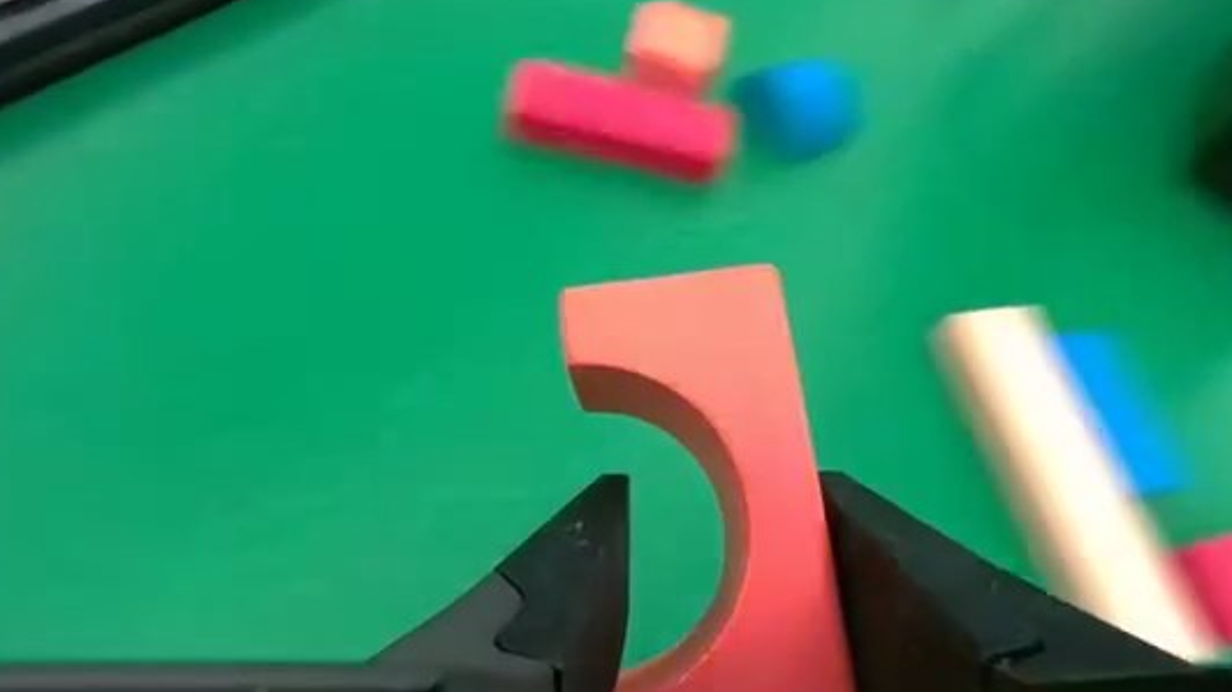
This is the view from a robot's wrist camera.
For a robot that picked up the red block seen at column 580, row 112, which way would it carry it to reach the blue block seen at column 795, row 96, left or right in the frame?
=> right
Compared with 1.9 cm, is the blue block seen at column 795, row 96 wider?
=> yes
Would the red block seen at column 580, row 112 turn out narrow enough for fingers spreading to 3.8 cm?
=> yes
